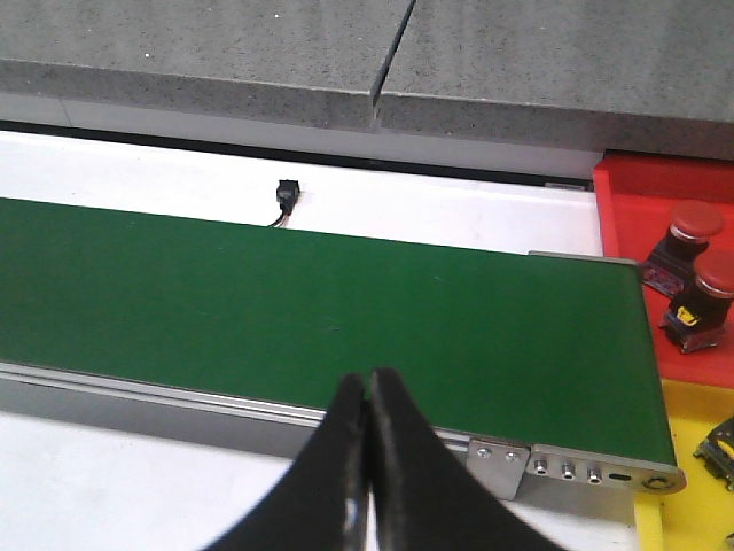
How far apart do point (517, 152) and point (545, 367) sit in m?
0.28

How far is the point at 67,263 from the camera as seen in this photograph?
1.386ft

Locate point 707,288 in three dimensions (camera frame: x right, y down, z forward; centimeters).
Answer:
(23.4, 1.8, 38.8)

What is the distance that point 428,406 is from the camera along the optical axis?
0.33 metres

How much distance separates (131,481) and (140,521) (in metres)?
0.03

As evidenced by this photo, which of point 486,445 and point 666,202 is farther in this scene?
point 666,202

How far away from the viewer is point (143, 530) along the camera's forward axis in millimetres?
356

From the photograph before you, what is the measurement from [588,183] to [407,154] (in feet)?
0.60

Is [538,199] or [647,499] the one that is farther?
[538,199]

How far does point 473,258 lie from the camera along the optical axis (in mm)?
411

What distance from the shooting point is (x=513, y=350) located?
1.168 feet

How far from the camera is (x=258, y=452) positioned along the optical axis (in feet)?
1.27

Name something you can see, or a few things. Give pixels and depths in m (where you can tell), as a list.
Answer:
- red tray (653,194): 0.552 m
- yellow tray (689,470)

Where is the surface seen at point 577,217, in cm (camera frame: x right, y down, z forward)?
(20.4, -4.3, 54.2)

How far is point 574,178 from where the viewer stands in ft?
1.87

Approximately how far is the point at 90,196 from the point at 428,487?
23.58 inches

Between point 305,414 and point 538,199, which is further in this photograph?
point 538,199

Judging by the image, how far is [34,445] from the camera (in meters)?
0.40
